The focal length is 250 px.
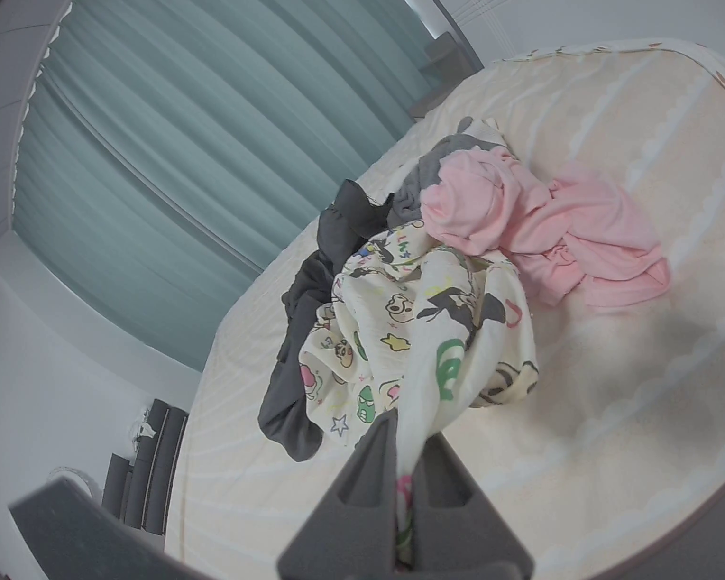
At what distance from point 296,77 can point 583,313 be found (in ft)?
4.756

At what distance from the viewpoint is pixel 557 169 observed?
8.11 inches

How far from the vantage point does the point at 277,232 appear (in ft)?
4.900

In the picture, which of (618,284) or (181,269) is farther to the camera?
(181,269)

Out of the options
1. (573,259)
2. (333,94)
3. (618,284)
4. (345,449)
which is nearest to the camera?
(618,284)

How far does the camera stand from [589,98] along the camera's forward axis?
0.528 ft

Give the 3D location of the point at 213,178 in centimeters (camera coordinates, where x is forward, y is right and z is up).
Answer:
(124.1, -87.6, 62.8)

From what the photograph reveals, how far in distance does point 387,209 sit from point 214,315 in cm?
202.0

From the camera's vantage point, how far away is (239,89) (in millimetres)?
968

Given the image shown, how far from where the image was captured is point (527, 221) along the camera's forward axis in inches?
7.99

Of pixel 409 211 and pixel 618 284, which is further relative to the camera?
pixel 409 211

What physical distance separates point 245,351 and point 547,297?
845 mm

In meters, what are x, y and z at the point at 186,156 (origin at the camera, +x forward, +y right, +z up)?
(1.139, -1.026, 0.738)

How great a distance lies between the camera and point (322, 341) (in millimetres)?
290

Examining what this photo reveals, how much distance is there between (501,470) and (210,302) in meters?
2.118

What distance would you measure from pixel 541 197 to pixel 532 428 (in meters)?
0.217

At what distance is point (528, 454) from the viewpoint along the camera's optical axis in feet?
0.463

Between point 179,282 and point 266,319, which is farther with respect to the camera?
point 179,282

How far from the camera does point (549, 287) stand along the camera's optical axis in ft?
0.606

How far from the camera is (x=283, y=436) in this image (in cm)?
31.4

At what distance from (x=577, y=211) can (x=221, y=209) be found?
165.3cm

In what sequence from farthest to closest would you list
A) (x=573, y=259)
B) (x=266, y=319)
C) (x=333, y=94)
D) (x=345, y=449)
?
(x=333, y=94) > (x=266, y=319) > (x=345, y=449) > (x=573, y=259)

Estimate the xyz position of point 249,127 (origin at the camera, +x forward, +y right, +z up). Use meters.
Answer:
(1.100, -0.619, 0.841)
